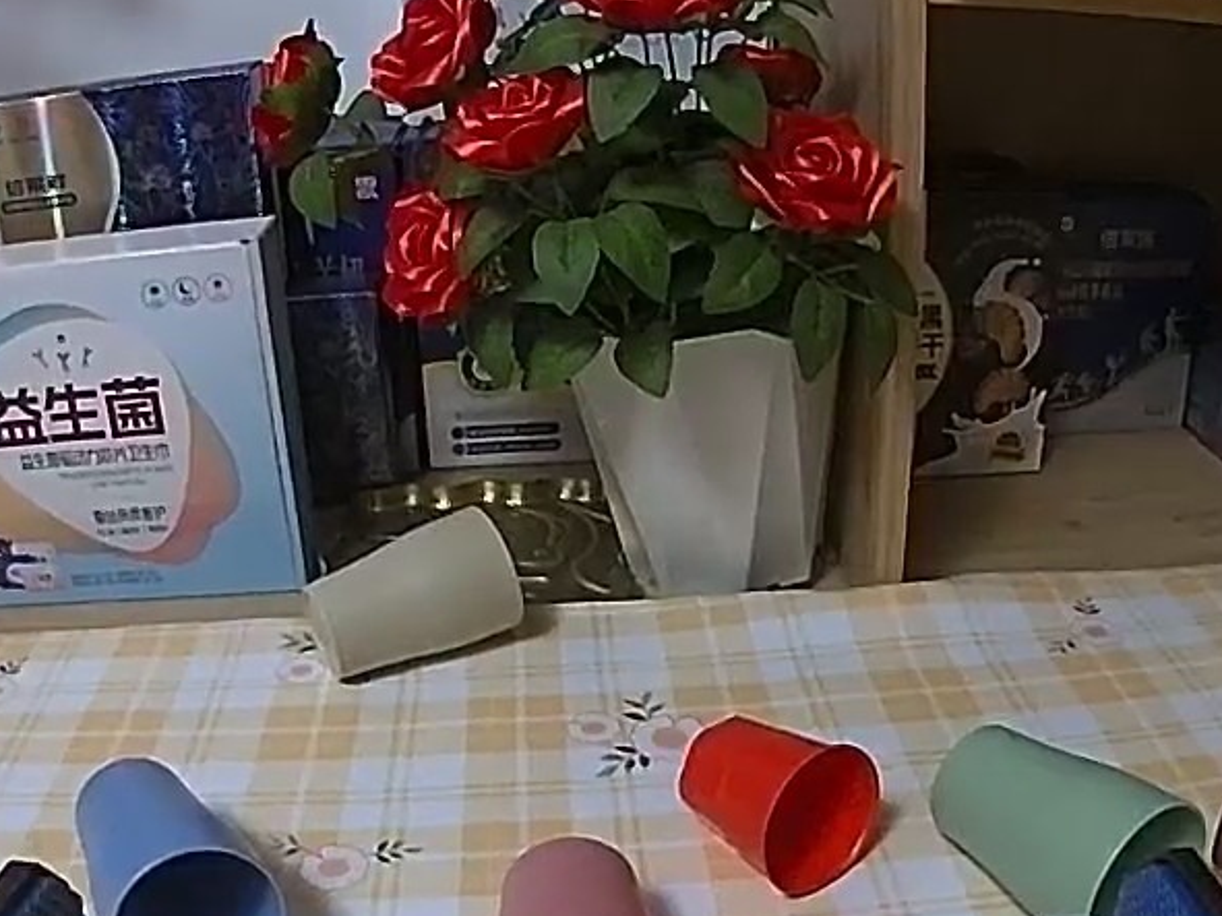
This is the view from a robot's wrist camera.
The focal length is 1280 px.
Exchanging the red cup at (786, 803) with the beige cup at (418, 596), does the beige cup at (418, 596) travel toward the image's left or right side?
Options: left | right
right
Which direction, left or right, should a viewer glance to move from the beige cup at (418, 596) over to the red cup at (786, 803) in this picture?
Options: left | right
right
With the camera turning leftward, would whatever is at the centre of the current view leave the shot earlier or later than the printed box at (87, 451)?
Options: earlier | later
earlier
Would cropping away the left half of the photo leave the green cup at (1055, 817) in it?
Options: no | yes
yes
